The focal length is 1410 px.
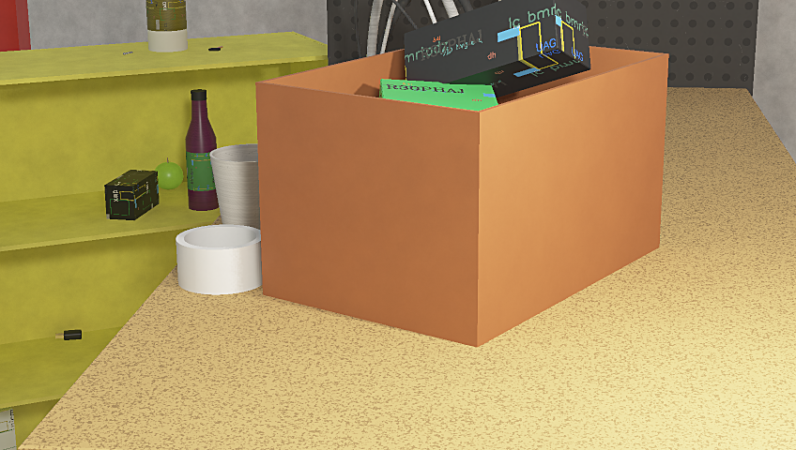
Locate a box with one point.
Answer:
(502, 46)

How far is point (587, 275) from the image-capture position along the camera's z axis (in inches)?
57.17

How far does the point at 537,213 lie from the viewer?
52.96 inches

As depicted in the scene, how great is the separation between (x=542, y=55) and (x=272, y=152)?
290mm

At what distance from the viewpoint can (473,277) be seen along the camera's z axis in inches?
50.28

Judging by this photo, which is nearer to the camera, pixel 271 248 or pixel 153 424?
pixel 153 424

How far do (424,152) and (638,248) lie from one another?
37.1 cm

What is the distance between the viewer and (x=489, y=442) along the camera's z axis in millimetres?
1098

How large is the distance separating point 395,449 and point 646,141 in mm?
572

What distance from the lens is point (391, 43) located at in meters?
2.554

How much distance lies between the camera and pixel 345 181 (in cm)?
133.9

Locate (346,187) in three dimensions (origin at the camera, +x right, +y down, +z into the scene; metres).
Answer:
(-0.049, -0.035, 1.341)

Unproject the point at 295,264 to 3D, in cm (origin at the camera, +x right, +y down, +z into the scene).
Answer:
(-10.2, 4.0, 140.3)

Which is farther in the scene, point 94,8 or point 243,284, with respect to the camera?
point 94,8

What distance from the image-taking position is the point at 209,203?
2732mm

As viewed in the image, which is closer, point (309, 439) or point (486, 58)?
point (309, 439)

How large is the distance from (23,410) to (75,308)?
23.9 cm

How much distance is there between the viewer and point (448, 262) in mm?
1290
